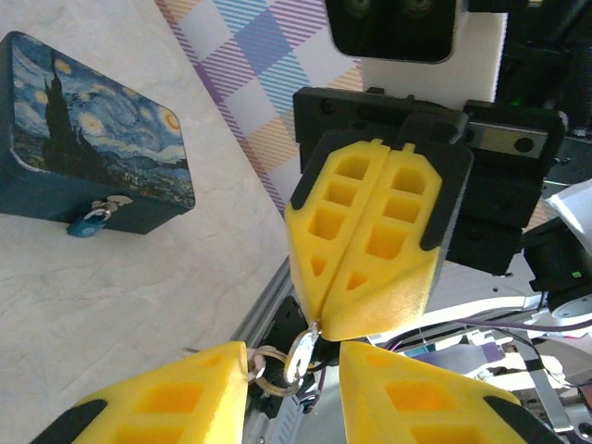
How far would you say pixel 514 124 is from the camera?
0.430 feet

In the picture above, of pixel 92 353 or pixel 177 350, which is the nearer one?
pixel 92 353

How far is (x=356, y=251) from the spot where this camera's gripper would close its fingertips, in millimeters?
36

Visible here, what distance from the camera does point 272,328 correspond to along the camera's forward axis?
20.90 inches

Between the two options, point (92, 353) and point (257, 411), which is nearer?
point (92, 353)

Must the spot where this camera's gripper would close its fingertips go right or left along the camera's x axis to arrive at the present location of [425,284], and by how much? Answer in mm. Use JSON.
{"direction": "right", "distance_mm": 37}

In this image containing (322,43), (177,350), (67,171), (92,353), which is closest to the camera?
(67,171)

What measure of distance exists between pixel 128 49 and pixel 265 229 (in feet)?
1.15

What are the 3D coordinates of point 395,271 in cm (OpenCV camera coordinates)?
(2.9, 1.3, 10.1)

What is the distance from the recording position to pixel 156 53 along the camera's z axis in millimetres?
588

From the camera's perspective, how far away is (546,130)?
0.13 m

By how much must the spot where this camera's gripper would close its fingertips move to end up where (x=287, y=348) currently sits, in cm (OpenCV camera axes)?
(-0.6, 14.1, 41.9)

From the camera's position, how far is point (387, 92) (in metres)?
0.15

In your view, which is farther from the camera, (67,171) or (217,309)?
(217,309)

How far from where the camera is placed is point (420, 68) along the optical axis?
13.6 centimetres

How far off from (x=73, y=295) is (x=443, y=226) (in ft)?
1.04

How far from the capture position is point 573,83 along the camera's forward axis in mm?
183

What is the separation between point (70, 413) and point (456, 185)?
4.31 inches

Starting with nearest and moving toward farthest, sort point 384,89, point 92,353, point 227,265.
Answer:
point 384,89
point 92,353
point 227,265

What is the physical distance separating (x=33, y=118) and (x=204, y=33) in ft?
1.81

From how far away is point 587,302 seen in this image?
1.218ft

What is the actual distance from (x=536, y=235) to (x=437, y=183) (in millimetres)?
374

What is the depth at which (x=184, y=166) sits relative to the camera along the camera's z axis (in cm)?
39.6

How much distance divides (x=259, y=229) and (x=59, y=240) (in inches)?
13.56

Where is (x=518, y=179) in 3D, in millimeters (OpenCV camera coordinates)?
(86, -16, 136)

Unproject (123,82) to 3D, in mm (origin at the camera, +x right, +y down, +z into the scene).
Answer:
(-226, -190, 487)

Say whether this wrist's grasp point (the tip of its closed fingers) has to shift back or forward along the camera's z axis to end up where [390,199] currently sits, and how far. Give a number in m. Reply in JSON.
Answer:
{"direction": "forward", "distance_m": 0.020}
